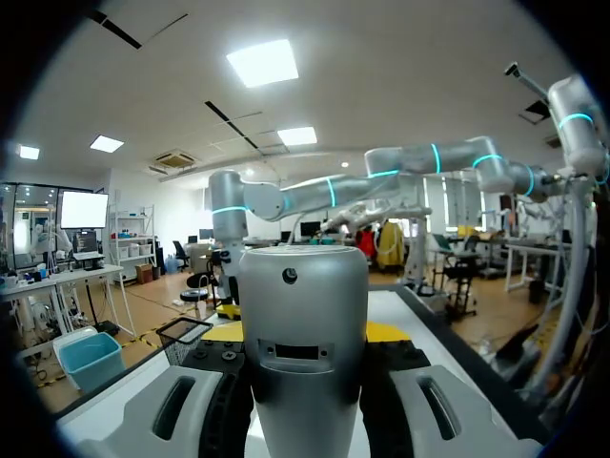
Quick one: depth of the point at <225, 203> in m? Leave out the unit. 0.48
Quick one: the point at <184, 112> or the point at <254, 143>, which is farther out from the camera? point at <254, 143>
How far does the camera sit from the point at <417, 218> in m? Leave out the unit. 1.98
Of the point at <460, 211> and the point at <338, 120>, which has the smaller depth? point at <338, 120>
Looking at this photo, what's the depth of the point at <165, 181> in m? Leave out the unit. 4.24
